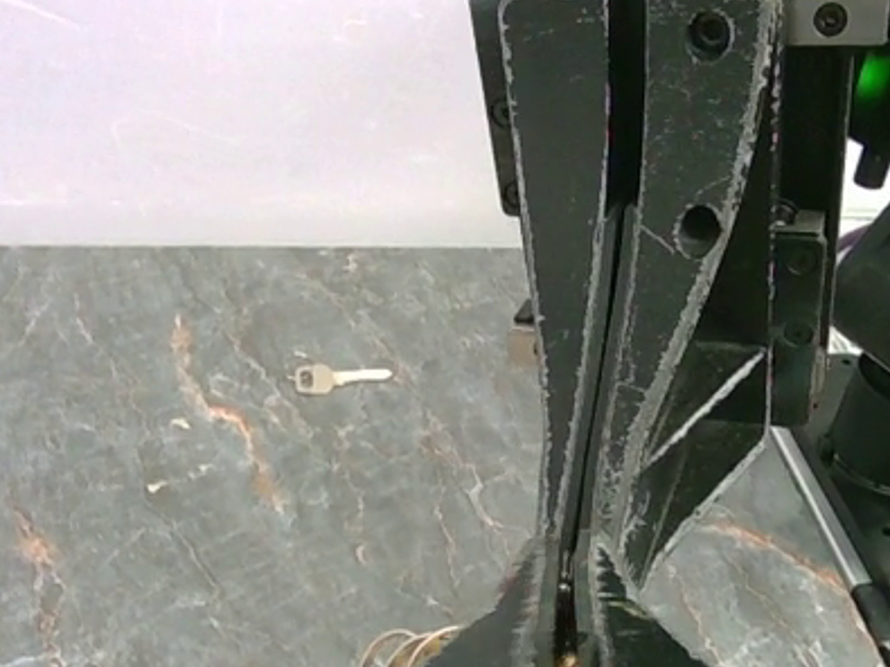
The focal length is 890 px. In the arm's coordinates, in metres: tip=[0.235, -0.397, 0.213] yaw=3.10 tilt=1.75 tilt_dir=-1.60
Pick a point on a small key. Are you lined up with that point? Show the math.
Small key: at (312, 377)
Spot straight below the gripper: below the image
Error right in the image ~ -0.136 m
Error up in the image ~ 0.301 m
Image right, in the arm's axes = (cos(yaw), sin(yaw)) = (cos(3.10), sin(3.10)) = (-0.999, 0.042)
Image up, in the arm's axes = (-sin(yaw), cos(yaw)) = (-0.042, -0.999)
Move = error right * image right + error up * image up = -0.136 * (-0.999, 0.042) + 0.301 * (-0.042, -0.999) = (0.123, -0.306) m
Goal = tip + move = (0.235, -0.397) + (0.123, -0.306) = (0.358, -0.703) m
Distance to move = sqrt(0.123**2 + (-0.306)**2) = 0.330 m
Lined up (within 0.02 m)? 0.330 >= 0.02, so no
